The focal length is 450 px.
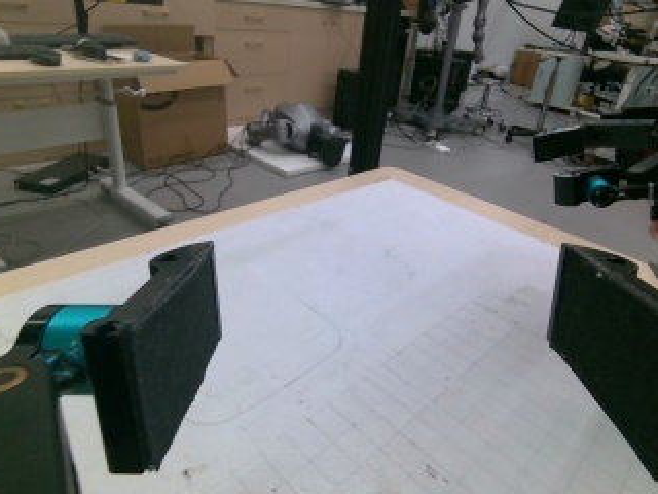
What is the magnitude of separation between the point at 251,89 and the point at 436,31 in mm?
1908

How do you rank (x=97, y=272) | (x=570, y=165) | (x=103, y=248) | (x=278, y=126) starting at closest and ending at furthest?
(x=97, y=272), (x=103, y=248), (x=278, y=126), (x=570, y=165)

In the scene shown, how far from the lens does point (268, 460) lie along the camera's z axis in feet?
0.890

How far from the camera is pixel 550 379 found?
34.7 centimetres

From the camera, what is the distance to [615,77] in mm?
4342

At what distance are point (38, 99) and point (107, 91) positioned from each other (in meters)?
0.747

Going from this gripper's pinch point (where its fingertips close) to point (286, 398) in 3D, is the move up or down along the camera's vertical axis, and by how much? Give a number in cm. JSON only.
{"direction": "down", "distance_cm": 9.9}

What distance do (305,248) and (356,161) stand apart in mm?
1162

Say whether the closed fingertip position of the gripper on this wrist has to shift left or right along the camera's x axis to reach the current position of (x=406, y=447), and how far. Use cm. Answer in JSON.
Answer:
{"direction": "right", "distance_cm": 3.7}

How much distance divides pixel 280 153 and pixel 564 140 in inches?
94.87

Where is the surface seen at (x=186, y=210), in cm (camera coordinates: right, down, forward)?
(-63.7, -16.1, 201.5)

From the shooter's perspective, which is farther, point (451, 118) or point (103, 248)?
point (451, 118)

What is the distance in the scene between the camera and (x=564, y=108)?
4252mm

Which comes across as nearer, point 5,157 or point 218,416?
point 218,416

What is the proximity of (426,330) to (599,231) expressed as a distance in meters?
2.191

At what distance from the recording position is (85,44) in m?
1.503

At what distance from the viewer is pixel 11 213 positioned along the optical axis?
6.092 ft

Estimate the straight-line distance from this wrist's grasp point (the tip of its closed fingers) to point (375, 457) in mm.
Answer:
206

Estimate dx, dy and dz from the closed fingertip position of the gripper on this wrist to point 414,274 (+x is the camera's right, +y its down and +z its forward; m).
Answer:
(0.077, 0.022, 0.355)

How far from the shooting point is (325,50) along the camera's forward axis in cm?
340.7

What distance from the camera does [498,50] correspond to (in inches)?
167.81

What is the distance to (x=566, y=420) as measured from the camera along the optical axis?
0.313m

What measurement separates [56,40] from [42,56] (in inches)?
12.74

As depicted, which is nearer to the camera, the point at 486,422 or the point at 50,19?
the point at 486,422

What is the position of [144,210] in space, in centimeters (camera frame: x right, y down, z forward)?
(-74.0, -14.5, 181.7)

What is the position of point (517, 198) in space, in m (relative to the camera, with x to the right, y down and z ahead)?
(1.059, -0.272, 2.476)

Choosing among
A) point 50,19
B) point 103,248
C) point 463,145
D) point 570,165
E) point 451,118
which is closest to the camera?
point 103,248
